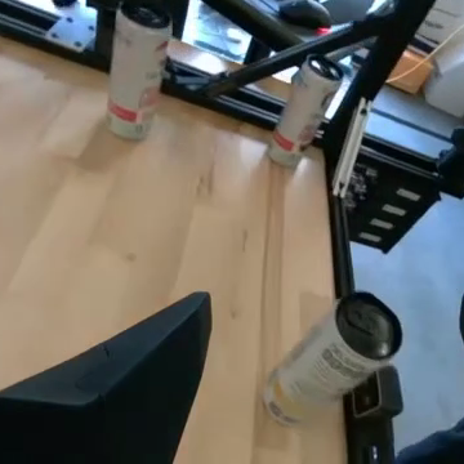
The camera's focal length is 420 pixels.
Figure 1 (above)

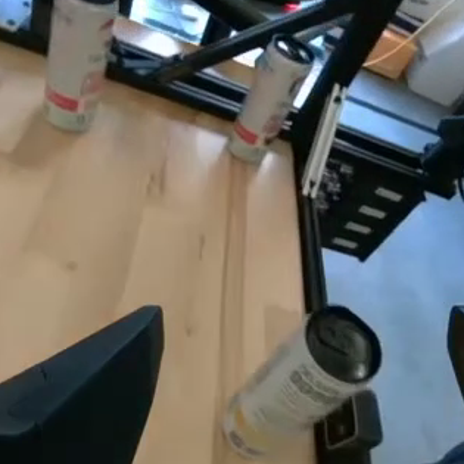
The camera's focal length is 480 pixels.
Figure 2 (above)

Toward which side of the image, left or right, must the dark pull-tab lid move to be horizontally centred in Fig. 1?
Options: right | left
left
